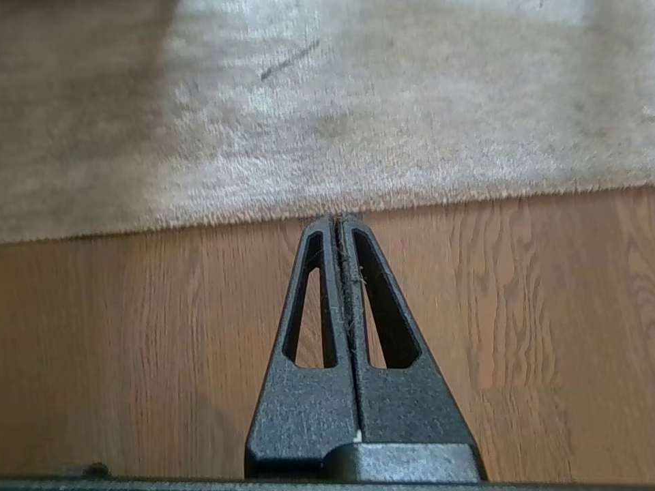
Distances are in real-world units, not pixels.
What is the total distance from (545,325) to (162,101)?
0.680 meters

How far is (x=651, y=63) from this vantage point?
0.720 metres

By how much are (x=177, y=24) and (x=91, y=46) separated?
151mm

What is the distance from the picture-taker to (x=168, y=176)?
0.675 meters

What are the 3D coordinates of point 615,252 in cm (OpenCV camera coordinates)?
(42.1, 1.1, 66.8)

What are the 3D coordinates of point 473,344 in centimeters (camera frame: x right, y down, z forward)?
(20.5, 14.1, 63.4)

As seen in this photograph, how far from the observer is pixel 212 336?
0.638 m

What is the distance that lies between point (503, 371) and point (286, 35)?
24.36 inches

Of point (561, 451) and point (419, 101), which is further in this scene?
point (419, 101)

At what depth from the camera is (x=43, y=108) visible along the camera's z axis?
0.696 metres

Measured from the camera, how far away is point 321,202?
669 millimetres

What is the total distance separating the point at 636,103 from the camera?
0.707 m

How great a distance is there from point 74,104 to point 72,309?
0.338 m

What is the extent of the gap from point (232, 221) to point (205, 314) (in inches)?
5.70

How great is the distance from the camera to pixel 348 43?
72.2cm

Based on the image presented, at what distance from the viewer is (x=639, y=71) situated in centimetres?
71.7

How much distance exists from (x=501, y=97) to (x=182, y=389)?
2.167ft

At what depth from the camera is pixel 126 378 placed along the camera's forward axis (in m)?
0.626

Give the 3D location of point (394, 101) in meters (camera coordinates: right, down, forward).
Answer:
(0.103, -0.228, 0.702)

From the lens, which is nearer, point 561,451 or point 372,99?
point 561,451
